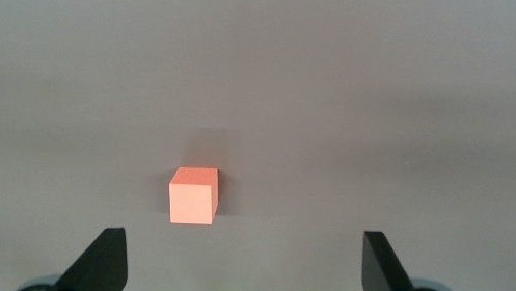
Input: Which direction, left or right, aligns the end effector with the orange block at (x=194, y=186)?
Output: Going by the photo, left.
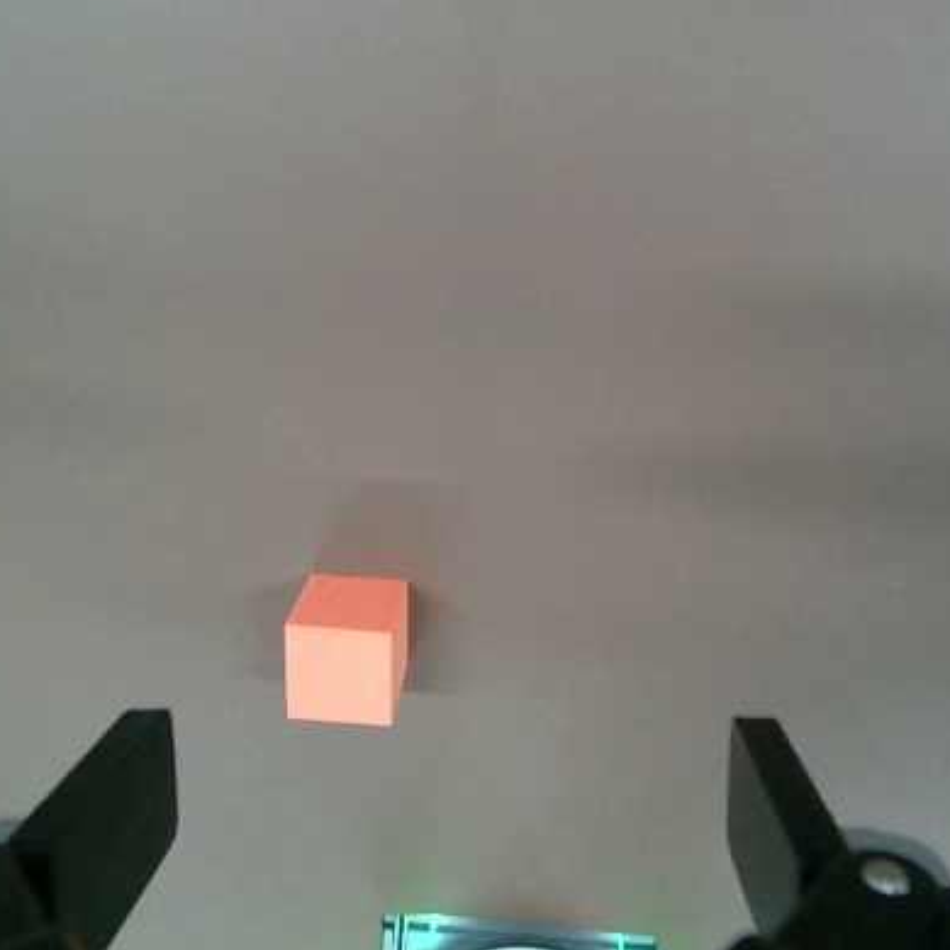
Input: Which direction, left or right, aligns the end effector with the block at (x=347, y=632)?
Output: Going by the photo, left.
